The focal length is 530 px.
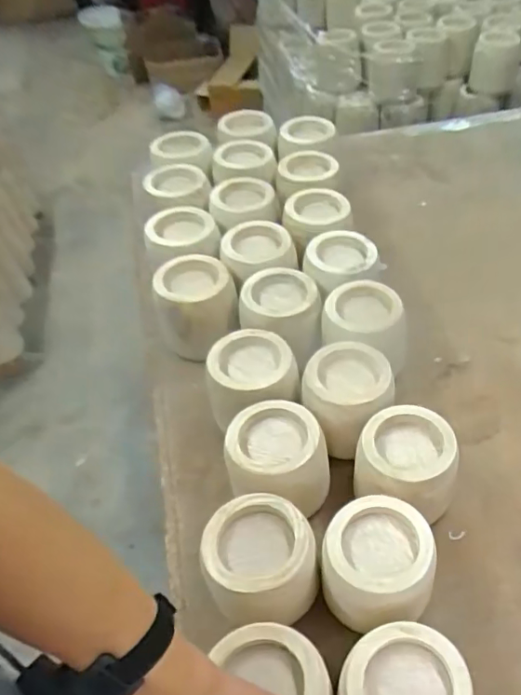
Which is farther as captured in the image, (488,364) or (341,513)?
(488,364)

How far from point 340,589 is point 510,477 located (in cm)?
34.7

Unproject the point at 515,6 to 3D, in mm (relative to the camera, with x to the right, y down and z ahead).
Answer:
(714, -917, 1544)

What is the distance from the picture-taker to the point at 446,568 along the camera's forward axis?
2.054 ft

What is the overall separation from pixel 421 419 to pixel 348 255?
355mm

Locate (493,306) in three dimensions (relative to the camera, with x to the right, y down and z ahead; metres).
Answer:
(0.430, -0.071, 0.943)

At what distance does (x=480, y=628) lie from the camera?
57.0 cm

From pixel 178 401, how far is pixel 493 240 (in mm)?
745

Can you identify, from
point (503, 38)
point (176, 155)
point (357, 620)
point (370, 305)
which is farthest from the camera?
point (503, 38)

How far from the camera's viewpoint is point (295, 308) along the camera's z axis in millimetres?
846

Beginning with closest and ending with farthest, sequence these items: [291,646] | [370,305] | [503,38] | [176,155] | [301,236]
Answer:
1. [291,646]
2. [370,305]
3. [301,236]
4. [176,155]
5. [503,38]

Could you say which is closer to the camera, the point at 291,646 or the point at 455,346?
the point at 291,646

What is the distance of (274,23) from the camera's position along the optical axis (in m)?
1.94

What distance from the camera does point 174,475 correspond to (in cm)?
78.2

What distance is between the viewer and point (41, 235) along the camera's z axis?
220.5 cm

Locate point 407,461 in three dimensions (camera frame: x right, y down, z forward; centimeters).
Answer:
(18.9, 14.8, 64.3)

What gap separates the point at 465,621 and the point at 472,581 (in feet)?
0.17

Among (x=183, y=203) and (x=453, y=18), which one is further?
(x=453, y=18)

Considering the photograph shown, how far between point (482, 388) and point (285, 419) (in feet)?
1.16

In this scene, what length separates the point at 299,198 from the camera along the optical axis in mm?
1002

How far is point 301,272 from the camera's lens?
0.89m

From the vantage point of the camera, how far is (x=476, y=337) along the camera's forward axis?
0.89 meters

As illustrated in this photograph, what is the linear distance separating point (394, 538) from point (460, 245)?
2.506 ft
